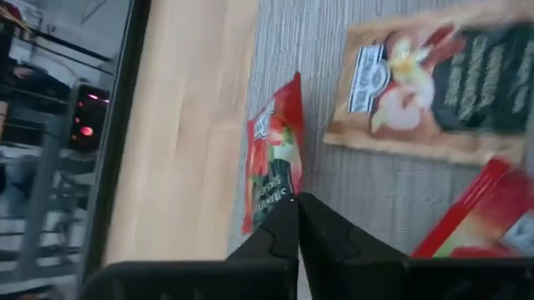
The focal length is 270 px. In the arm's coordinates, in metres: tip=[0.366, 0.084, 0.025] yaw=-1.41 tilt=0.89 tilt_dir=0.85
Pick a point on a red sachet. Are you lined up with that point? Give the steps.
Red sachet: pixel (279, 148)
Where the gripper would land if it went straight down: (330, 206)
Error right in the picture ~ -0.006 m
Error up in the picture ~ 0.021 m
Picture right, in the arm's axes = (cos(yaw), sin(yaw)) = (cos(-1.41), sin(-1.41)) = (0.160, -0.987)
Picture up, in the arm's axes = (-sin(yaw), cos(yaw)) = (0.987, 0.160)
Move = error right * picture right + error up * picture up = -0.006 * (0.160, -0.987) + 0.021 * (0.987, 0.160) = (0.020, 0.009) m
Goal = tip + move = (0.366, 0.084) + (0.020, 0.009) = (0.386, 0.093) m
Distance to move = sqrt(0.020**2 + 0.009**2) = 0.022 m
Lined up (within 0.02 m)? 0.022 >= 0.02, so no
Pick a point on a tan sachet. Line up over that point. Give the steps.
Tan sachet: pixel (436, 94)
Where the gripper would land if it went straight down: (330, 206)
Error right in the picture ~ 0.052 m
Error up in the picture ~ 0.042 m
Picture right, in the arm's axes = (cos(yaw), sin(yaw)) = (cos(-1.41), sin(-1.41)) = (0.160, -0.987)
Picture up, in the arm's axes = (-sin(yaw), cos(yaw)) = (0.987, 0.160)
Move = error right * picture right + error up * picture up = 0.052 * (0.160, -0.987) + 0.042 * (0.987, 0.160) = (0.050, -0.045) m
Goal = tip + move = (0.366, 0.084) + (0.050, -0.045) = (0.416, 0.039) m
Distance to move = sqrt(0.050**2 + (-0.045)**2) = 0.067 m
Lined up already (within 0.02 m)? 0.067 >= 0.02, so no
